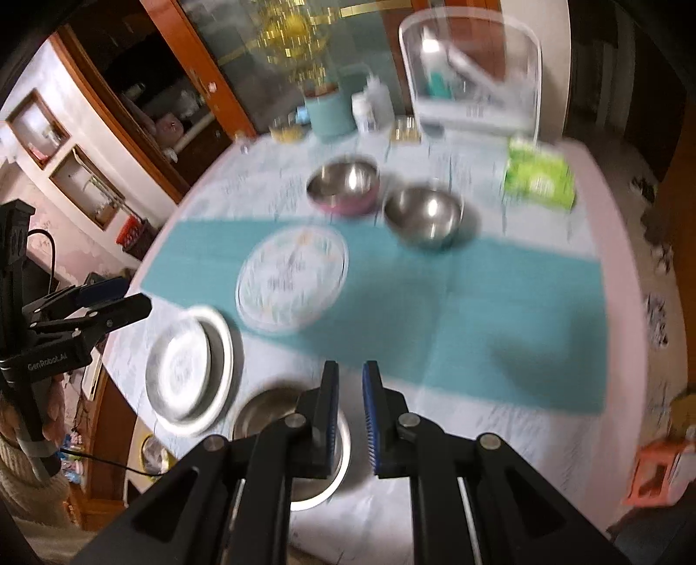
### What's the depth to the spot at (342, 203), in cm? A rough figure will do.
I'd say 37 centimeters.

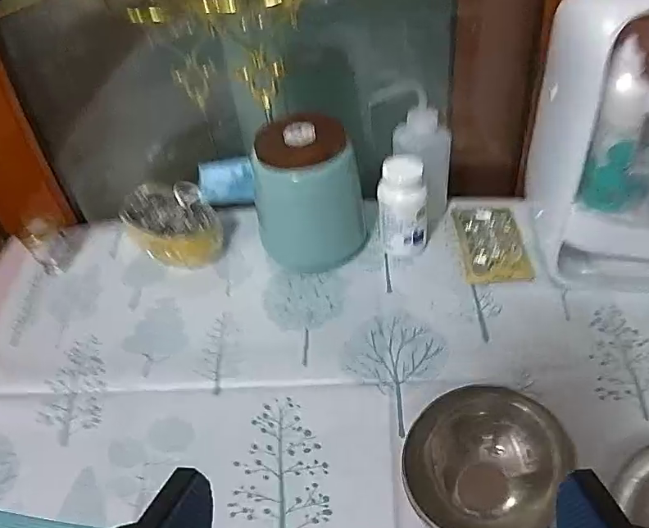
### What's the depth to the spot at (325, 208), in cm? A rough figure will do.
I'd say 48 centimeters.

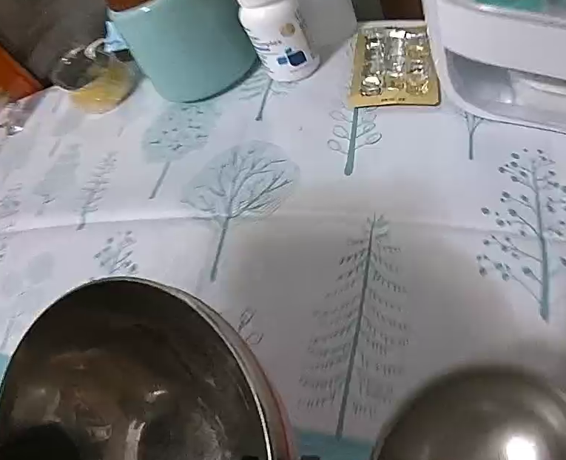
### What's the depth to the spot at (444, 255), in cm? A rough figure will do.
I'd say 27 centimeters.

